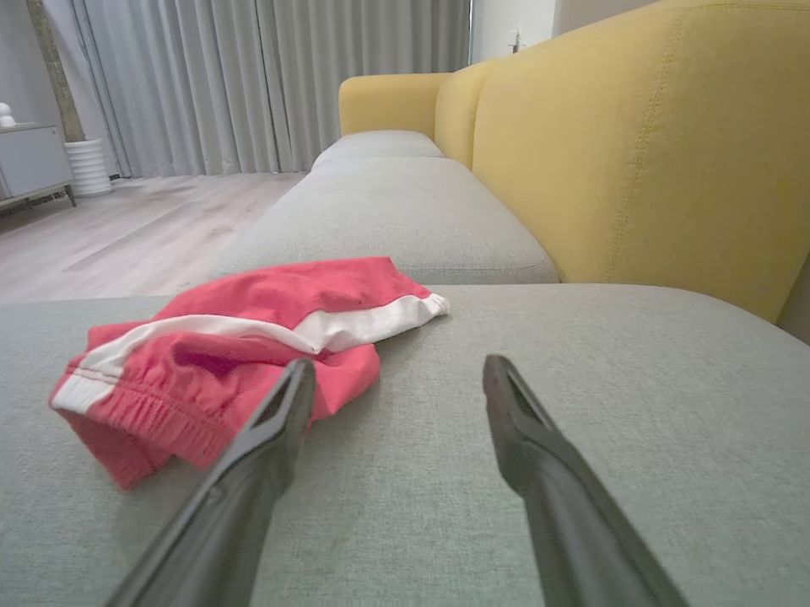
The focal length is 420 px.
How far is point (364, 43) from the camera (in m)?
3.06
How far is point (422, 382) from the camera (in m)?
0.29
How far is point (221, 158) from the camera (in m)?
3.42
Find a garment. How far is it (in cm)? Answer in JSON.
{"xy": [231, 355], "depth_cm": 20.2}
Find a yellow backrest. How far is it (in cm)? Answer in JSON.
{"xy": [654, 153], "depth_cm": 50.1}
